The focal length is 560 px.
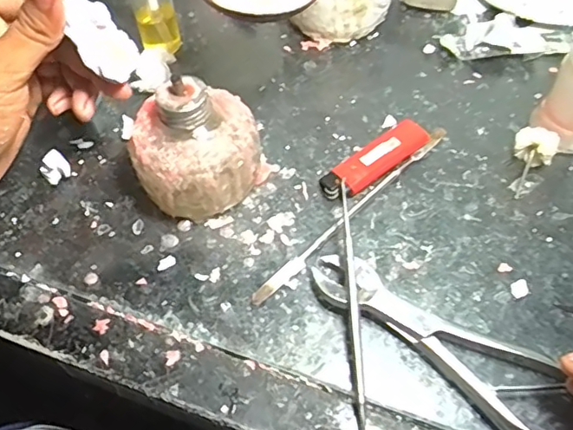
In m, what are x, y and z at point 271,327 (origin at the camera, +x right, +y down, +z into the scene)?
(-0.008, 0.061, 0.303)

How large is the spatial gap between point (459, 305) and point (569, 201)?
10.5 centimetres

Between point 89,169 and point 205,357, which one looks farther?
point 89,169

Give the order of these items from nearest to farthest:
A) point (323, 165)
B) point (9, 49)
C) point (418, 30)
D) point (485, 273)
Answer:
point (9, 49)
point (485, 273)
point (323, 165)
point (418, 30)

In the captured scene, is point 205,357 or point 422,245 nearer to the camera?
point 205,357

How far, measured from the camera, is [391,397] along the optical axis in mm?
283

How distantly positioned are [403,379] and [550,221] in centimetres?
13.6

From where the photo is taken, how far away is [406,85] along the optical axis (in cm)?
40.3

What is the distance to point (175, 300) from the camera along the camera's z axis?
314 mm

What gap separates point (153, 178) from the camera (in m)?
0.32

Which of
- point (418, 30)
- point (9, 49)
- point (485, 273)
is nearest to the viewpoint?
point (9, 49)

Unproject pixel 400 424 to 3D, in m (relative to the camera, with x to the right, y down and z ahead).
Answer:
(0.057, 0.104, 0.276)

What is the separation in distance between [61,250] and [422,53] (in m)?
0.29

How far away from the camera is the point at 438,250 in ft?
1.07

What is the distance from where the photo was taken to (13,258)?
0.33m

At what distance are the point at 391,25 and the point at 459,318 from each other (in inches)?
9.77

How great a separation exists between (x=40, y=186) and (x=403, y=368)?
250 millimetres

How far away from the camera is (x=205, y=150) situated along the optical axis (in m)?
0.31

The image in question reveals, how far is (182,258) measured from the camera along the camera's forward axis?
0.33 meters

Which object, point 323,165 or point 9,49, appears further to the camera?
point 323,165

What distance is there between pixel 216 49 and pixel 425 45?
16.0 centimetres

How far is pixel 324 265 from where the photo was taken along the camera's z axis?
31.8 cm

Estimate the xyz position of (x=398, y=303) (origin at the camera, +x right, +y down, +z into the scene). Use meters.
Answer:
(0.060, 0.048, 0.299)
